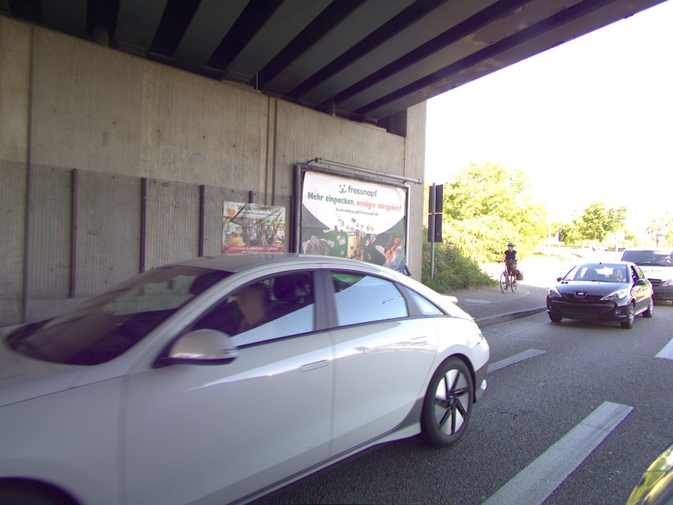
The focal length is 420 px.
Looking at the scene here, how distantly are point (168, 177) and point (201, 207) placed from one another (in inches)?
31.7

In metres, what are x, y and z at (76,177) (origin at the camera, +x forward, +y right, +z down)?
(6.70, -4.18, -1.16)

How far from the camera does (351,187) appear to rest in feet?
34.2

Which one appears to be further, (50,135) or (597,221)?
(597,221)

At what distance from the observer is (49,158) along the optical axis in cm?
650

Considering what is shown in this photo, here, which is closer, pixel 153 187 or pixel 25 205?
pixel 25 205

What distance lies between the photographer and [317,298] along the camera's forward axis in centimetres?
434

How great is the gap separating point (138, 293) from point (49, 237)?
521 centimetres

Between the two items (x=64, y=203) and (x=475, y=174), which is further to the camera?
(x=475, y=174)

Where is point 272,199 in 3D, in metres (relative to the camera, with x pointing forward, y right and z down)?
(9.16, -1.40, -1.12)

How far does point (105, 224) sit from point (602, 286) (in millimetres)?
9871

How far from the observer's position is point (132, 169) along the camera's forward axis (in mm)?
7273

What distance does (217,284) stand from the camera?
2417mm

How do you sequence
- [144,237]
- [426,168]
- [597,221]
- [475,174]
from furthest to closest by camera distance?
[475,174], [597,221], [426,168], [144,237]

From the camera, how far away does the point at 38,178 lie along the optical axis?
6.39 meters

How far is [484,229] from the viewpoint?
47964mm

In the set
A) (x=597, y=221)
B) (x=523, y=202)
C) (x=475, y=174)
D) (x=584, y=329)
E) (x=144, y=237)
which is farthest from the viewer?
(x=475, y=174)

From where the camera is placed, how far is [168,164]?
7670mm

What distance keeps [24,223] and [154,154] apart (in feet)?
7.36

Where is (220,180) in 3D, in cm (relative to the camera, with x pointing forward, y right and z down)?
(832, -232, -139)

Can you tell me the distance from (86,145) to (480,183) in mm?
58061

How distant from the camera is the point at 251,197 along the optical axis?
28.6 ft

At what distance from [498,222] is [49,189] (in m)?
49.1
